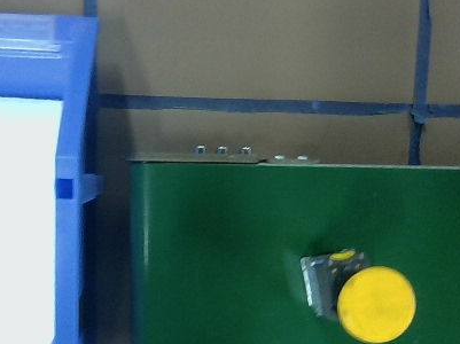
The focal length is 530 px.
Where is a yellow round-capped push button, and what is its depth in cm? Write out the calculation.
Pixel: (376, 302)
Edge pixels: (349, 332), (404, 277)
Apparent span = sqrt((404 - 349)**2 + (332 - 277)**2) = 78 px
True span ~ 4.1 cm
Distance = focal length * true span / apparent span = 530 * 4.1 / 78 = 27.9 cm
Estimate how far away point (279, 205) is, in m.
0.326
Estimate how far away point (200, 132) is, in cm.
39.2
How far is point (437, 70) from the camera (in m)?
0.393
